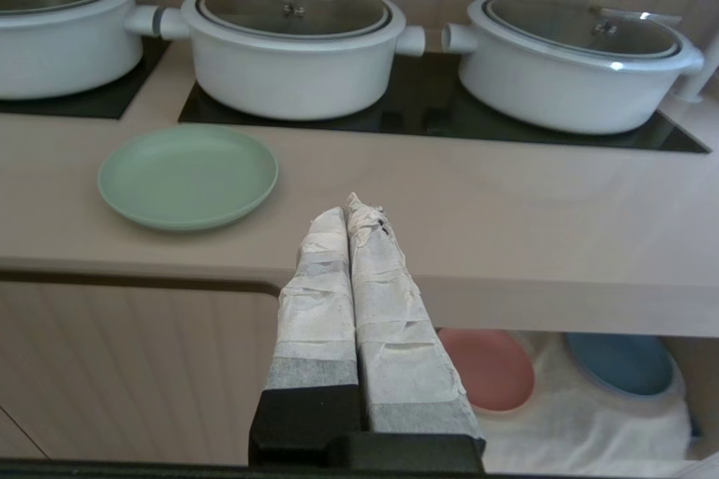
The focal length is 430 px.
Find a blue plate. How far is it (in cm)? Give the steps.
Position in the image: (619, 362)
Opposite edges: (576, 363), (673, 367)
Span in pixels = sqrt((673 - 576)^2 + (367 - 363)^2) = 97 px
True span: about 18.6 cm
Distance = focal length * true span / span in pixels = 430 * 18.6 / 97 = 82.5 cm
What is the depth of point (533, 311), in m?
0.466
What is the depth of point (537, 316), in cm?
47.3
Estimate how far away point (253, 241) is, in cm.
44.3
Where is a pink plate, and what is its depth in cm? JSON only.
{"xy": [488, 370], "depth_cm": 81.9}
